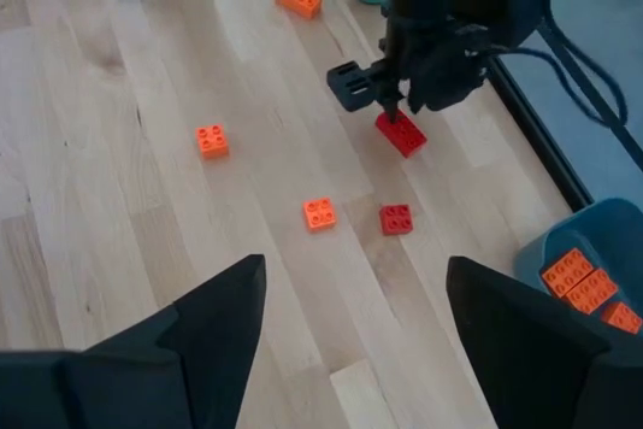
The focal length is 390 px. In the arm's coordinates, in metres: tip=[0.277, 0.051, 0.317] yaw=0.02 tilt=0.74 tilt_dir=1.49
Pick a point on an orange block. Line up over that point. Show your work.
Orange block: at (318, 209)
Going straight down, the gripper lands at: (300, 345)
Offset right in the image ~ 0.017 m
Offset up in the image ~ 0.149 m
Image right, in the arm's axes = (cos(yaw), sin(yaw)) = (cos(0.02), sin(0.02)) = (1.000, 0.020)
Image up, in the arm's axes = (-sin(yaw), cos(yaw)) = (-0.020, 1.000)
Move = offset right * image right + offset up * image up = 0.017 * (1.000, 0.020) + 0.149 * (-0.020, 1.000) = (0.014, 0.149) m
Goal = tip + move = (0.277, 0.051) + (0.014, 0.149) = (0.291, 0.200) m
Length of the move = sqrt(0.014**2 + 0.149**2) = 0.150 m
Lined up before moving (within 0.02 m)? 0.150 >= 0.02, so no
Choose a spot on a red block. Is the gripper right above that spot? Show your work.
Red block: at (394, 215)
Going straight down, the gripper lands at: (300, 345)
Offset right in the image ~ 0.108 m
Offset up in the image ~ 0.147 m
Image right, in the arm's axes = (cos(yaw), sin(yaw)) = (cos(0.02), sin(0.02)) = (1.000, 0.020)
Image up, in the arm's axes = (-sin(yaw), cos(yaw)) = (-0.020, 1.000)
Move = offset right * image right + offset up * image up = 0.108 * (1.000, 0.020) + 0.147 * (-0.020, 1.000) = (0.105, 0.149) m
Goal = tip + move = (0.277, 0.051) + (0.105, 0.149) = (0.382, 0.200) m
Length of the move = sqrt(0.105**2 + 0.149**2) = 0.182 m
Lined up (within 0.02 m)? 0.182 >= 0.02, so no
